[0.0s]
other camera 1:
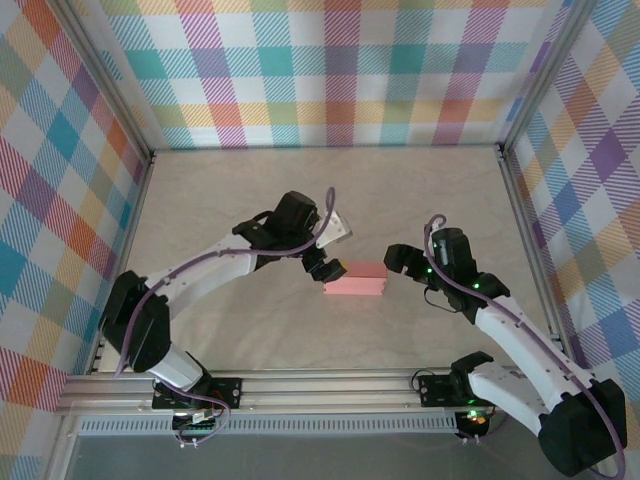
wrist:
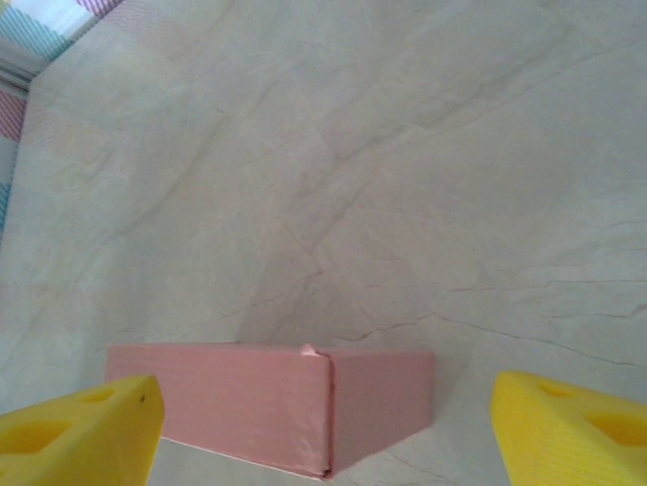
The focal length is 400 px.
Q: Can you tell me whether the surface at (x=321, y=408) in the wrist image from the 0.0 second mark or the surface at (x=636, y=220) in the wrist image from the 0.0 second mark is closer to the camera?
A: Looking at the surface at (x=321, y=408) in the wrist image from the 0.0 second mark and the surface at (x=636, y=220) in the wrist image from the 0.0 second mark, the camera sits closer to the surface at (x=321, y=408) in the wrist image from the 0.0 second mark.
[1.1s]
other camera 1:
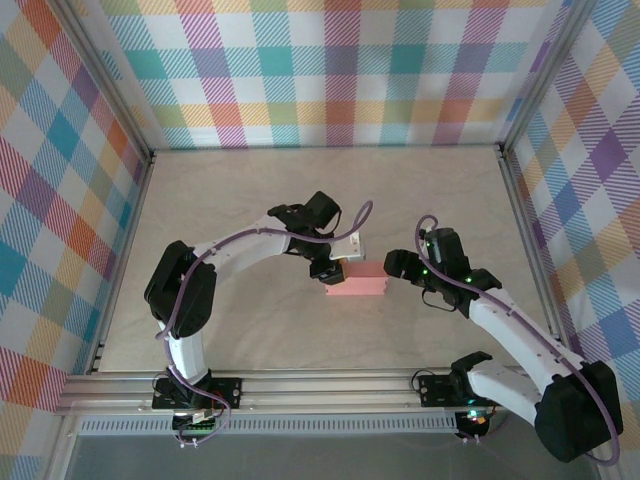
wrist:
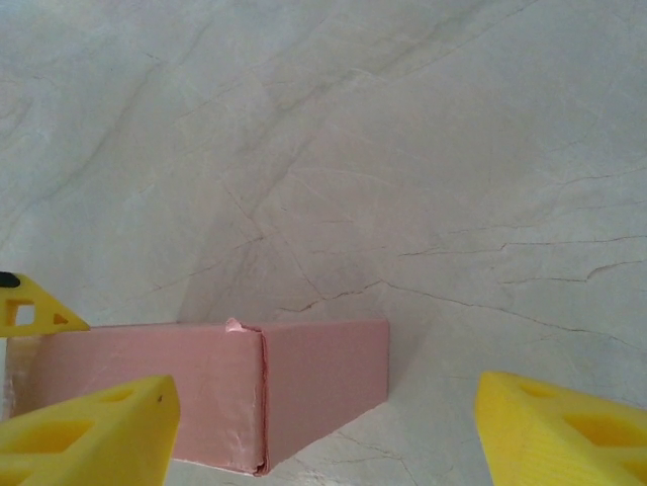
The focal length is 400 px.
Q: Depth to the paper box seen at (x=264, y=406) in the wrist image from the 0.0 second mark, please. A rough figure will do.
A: The range from the camera to the paper box seen at (x=264, y=406) in the wrist image from the 0.0 second mark is 15 centimeters.
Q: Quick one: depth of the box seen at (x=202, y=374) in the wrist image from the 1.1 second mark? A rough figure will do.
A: The depth of the box seen at (x=202, y=374) in the wrist image from the 1.1 second mark is 13 centimeters.
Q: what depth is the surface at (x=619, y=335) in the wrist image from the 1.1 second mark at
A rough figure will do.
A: Along the camera's viewing axis, the surface at (x=619, y=335) in the wrist image from the 1.1 second mark is 16 centimeters out.
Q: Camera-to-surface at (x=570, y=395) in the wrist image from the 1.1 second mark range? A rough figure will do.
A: Measured from the camera, the surface at (x=570, y=395) in the wrist image from the 1.1 second mark is 8 centimeters away.
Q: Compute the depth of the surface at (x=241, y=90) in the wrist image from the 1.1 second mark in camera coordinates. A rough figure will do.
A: The z-distance from the camera to the surface at (x=241, y=90) in the wrist image from the 1.1 second mark is 27 centimeters.
